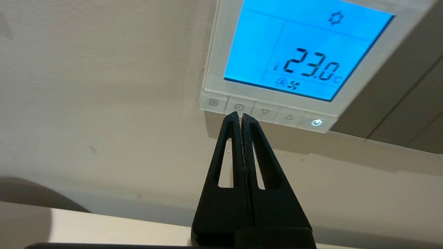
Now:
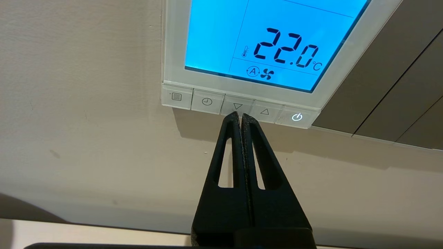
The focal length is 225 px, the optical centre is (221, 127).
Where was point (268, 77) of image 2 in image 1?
[294, 88]
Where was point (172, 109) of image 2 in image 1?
[204, 112]
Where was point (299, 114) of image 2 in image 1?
[319, 120]
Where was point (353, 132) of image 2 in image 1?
[366, 137]
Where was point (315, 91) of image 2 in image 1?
[334, 100]
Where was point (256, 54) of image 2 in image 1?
[286, 68]
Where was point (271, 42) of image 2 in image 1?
[299, 59]
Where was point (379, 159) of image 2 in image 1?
[389, 163]
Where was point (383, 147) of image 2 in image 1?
[393, 152]
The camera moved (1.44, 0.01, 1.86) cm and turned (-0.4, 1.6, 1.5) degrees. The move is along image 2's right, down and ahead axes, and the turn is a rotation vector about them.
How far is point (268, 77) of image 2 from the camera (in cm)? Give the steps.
Match in image 1: (294, 88)
Lens distortion: small
Without the rotation = (294, 88) rotated by (0.4, -1.6, -1.5) degrees = (286, 85)
Disparity in x = 286 - 268 = 18 px
Pixels from centre = 286 - 221 = 65 px
Depth = (focal length * move right - pixels from centre * move ahead) / disparity = (225 * 1.44 - 65 * 1.86) / 18 = (324 - 120.9) / 18 = 203.1 / 18 = 11.3 cm
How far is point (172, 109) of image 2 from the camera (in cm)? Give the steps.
Match in image 1: (204, 112)
Lens distortion: small
Without the rotation = (204, 112) rotated by (0.4, -1.6, -1.5) degrees = (197, 111)
Disparity in x = 197 - 172 = 25 px
Pixels from centre = 197 - 221 = -24 px
Depth = (focal length * move right - pixels from centre * move ahead) / disparity = (225 * 1.44 - (-24) * 1.86) / 25 = (324 - (-44.64)) / 25 = 368.64 / 25 = 14.7 cm
